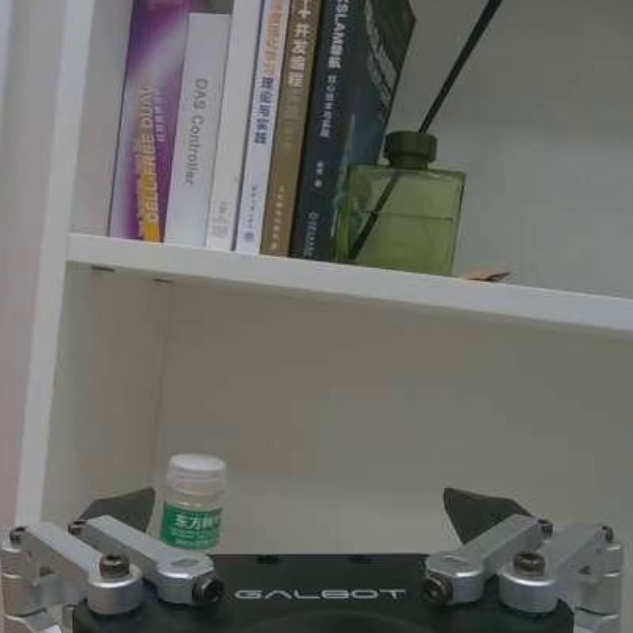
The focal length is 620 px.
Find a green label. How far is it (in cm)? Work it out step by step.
Position in the image: (188, 529)
Endpoints: (163, 524), (219, 531)
Span in pixels = √((219 - 163)² + (531 - 524)²) = 56 px
Actual span ≈ 3.9 cm
Depth = focal length · actual span / span in pixels = 620 · 3.9 / 56 = 43.2 cm
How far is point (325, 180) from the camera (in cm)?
42.5
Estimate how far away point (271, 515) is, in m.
0.63
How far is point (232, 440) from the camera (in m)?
0.63
